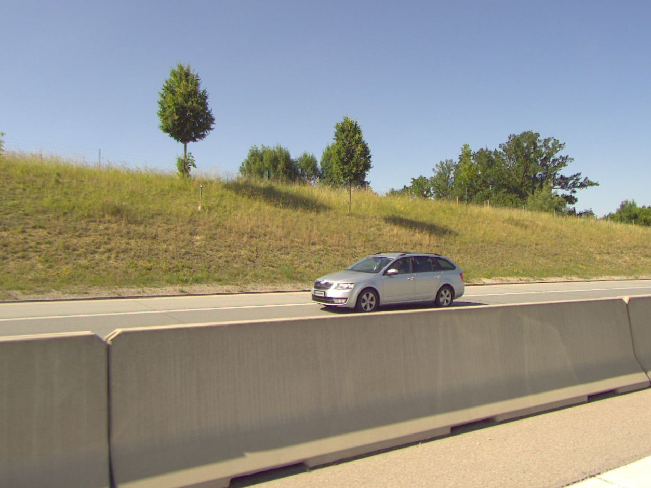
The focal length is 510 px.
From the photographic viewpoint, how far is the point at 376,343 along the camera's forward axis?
13.9 ft

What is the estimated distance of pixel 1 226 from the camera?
739 inches

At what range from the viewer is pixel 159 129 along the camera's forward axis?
27.9 metres

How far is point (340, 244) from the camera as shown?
25857mm

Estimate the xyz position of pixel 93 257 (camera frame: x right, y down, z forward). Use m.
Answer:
(-8.63, 0.49, 18.56)

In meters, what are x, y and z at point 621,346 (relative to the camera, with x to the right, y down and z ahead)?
(3.50, 1.17, 6.27)

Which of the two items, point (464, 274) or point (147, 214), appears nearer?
point (464, 274)

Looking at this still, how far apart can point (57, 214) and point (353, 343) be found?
20036 mm

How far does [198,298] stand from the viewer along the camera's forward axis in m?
14.2

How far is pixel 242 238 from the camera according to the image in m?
23.2

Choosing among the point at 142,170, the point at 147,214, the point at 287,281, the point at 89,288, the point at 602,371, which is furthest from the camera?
the point at 142,170

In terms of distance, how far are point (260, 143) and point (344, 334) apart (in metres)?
54.2

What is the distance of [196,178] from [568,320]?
25.4 metres

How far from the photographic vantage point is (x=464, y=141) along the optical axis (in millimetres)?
38085

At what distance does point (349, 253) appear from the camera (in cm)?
2526

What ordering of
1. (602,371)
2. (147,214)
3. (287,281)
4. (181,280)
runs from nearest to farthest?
(602,371) → (181,280) → (287,281) → (147,214)

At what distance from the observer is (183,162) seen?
94.2ft

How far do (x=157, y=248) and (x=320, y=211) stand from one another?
11.3 metres

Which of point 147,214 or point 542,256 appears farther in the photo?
point 542,256

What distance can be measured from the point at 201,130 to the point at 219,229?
859cm

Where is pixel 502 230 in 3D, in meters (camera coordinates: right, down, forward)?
(11.84, -0.91, 35.18)

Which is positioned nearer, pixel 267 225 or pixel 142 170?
pixel 267 225

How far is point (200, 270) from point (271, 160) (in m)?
34.6
